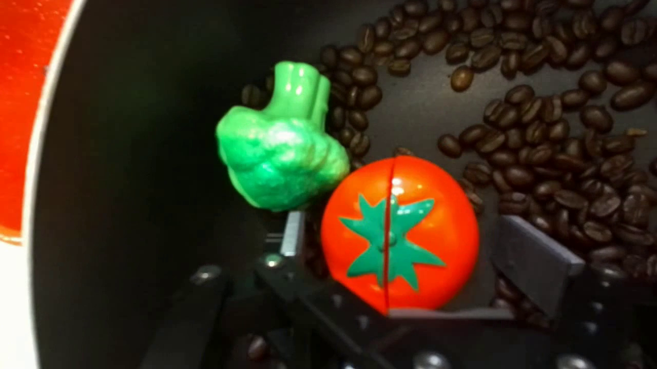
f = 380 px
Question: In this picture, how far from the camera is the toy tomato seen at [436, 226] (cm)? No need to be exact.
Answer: 14 centimeters.

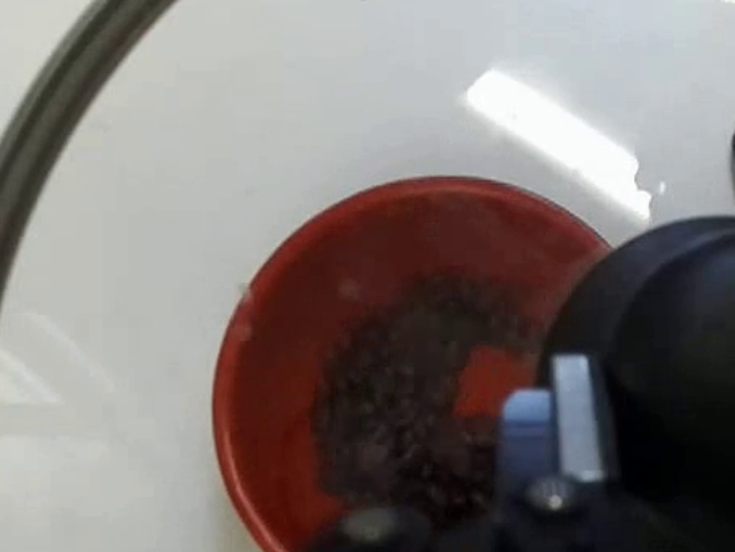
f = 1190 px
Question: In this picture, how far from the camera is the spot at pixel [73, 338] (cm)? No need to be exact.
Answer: 22 centimeters.

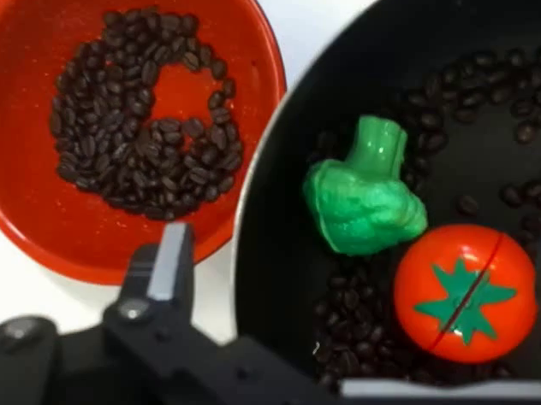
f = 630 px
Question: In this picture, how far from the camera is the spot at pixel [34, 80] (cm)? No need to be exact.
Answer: 33 centimeters.

